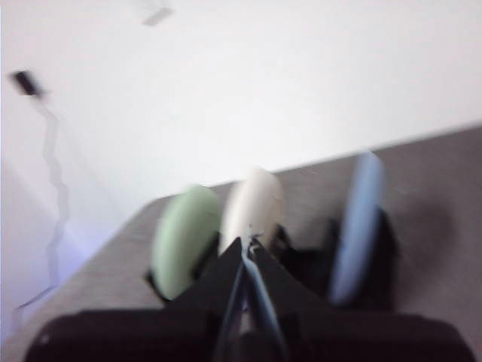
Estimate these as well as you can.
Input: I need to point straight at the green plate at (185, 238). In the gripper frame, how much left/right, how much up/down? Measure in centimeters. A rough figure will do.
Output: left: 10 cm; down: 21 cm
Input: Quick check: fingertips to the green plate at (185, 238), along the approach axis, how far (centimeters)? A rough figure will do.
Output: 36 cm
